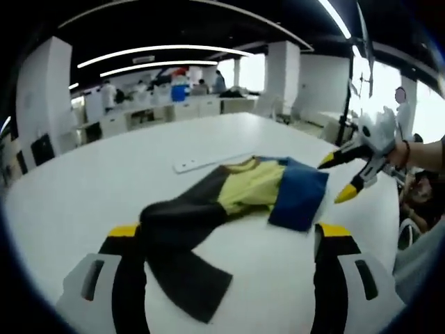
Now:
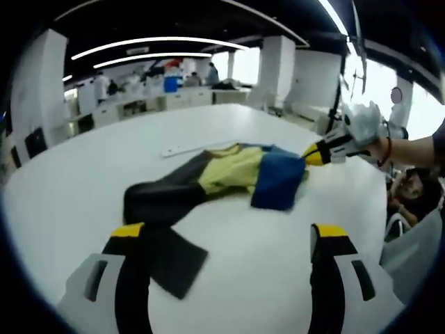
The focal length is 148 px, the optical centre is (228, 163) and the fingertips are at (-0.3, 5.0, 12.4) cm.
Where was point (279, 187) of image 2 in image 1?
[301, 206]
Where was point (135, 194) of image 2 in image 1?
[152, 215]
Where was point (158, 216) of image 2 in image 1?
[178, 239]
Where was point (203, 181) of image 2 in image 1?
[223, 200]
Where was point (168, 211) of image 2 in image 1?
[188, 233]
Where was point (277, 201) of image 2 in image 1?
[297, 220]
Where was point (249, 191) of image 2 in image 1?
[270, 209]
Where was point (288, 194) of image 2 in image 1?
[309, 213]
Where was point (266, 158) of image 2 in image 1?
[287, 174]
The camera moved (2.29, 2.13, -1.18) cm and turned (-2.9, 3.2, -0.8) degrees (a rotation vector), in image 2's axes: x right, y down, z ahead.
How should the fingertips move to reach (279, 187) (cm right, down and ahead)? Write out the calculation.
Match in image 1: (301, 206)
Lens distortion: too large to triangulate
Depth by eye ≈ 26.1 cm
Right of the camera ≈ 9.6 cm
Down from the camera ≈ 4.5 cm
Offset = (right, down, depth) - fingertips = (9.6, 4.5, 26.1) - (-0.3, 5.0, 12.4) = (9.9, -0.5, 13.7) cm
If I closed now, would that point be between the fingertips? no
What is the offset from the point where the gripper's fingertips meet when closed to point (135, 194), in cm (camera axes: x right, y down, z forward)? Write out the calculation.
Match in image 1: (152, 215)
Lens distortion: too large to triangulate
Depth by eye ≈ 21.7 cm
Right of the camera ≈ -16.0 cm
Down from the camera ≈ 5.4 cm
Offset = (right, down, depth) - fingertips = (-16.0, 5.4, 21.7) - (-0.3, 5.0, 12.4) = (-15.7, 0.4, 9.3) cm
If I closed now, would that point be between the fingertips? no
